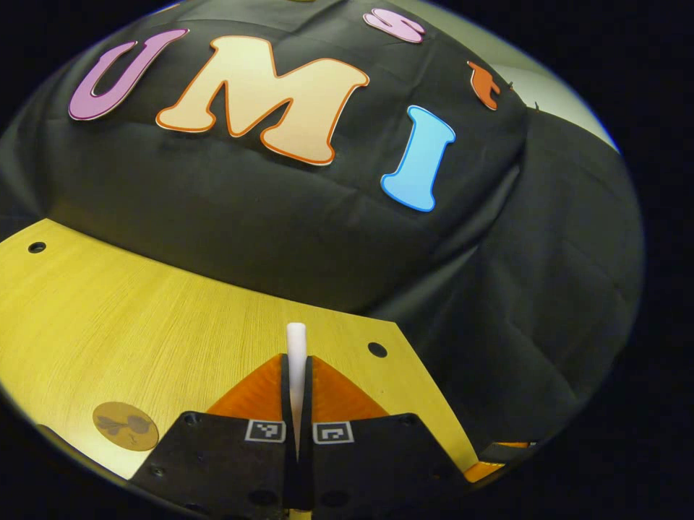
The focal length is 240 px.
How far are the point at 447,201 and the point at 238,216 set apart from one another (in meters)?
0.57

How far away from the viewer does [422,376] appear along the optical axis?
53.5 cm

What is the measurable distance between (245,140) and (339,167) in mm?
210

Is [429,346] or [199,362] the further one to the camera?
[429,346]

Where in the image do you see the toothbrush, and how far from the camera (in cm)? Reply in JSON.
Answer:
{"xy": [296, 354], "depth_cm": 12.6}

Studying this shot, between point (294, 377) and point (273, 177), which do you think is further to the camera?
point (273, 177)

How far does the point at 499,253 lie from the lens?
2.158ft

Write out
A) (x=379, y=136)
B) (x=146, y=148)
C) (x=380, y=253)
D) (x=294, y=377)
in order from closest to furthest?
(x=294, y=377) < (x=146, y=148) < (x=379, y=136) < (x=380, y=253)

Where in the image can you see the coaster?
[125, 426]

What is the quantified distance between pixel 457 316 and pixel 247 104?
2.960 ft

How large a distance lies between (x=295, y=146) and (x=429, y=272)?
1.976 ft

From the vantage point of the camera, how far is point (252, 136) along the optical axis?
36.5 centimetres

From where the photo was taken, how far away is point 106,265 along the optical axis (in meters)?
0.31

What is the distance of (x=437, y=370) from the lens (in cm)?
72.1

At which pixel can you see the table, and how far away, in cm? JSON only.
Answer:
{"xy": [128, 325], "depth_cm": 24.5}

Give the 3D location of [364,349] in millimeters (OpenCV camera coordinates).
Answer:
(54, 258, 551)

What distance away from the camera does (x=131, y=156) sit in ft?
0.89

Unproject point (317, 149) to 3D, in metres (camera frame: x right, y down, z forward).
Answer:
(-0.050, -0.262, 0.429)

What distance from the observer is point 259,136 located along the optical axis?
14.62 inches

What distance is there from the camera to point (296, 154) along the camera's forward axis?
1.375ft
